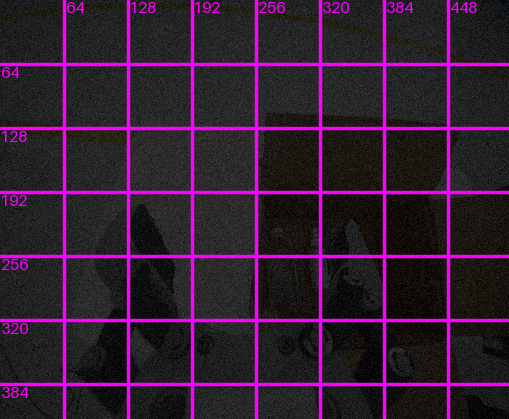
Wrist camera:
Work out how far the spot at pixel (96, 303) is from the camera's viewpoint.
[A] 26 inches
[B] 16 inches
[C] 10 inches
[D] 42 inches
B
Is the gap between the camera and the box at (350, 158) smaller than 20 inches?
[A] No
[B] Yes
B
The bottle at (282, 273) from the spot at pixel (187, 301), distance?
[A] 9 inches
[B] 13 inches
A
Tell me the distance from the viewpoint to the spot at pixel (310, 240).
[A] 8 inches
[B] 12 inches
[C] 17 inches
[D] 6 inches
C
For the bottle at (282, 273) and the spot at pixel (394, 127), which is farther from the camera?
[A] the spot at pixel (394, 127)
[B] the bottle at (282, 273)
B
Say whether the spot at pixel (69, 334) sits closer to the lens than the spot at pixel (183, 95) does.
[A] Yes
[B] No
A
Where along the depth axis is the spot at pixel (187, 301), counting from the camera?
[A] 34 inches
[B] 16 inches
B
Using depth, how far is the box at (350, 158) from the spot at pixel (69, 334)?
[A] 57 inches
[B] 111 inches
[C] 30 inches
A
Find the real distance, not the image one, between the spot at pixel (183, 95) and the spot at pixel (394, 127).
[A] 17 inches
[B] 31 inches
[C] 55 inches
C
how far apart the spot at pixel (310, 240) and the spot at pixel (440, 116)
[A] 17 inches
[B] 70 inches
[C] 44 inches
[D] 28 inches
B
